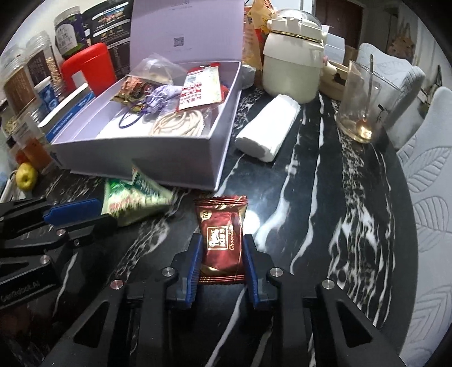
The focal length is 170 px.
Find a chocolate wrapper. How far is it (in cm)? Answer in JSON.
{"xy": [220, 216], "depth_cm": 12.3}
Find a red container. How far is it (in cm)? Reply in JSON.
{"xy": [99, 68], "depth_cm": 18.6}
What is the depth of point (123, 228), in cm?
13.8
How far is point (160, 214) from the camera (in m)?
0.145
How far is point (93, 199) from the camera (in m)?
0.129
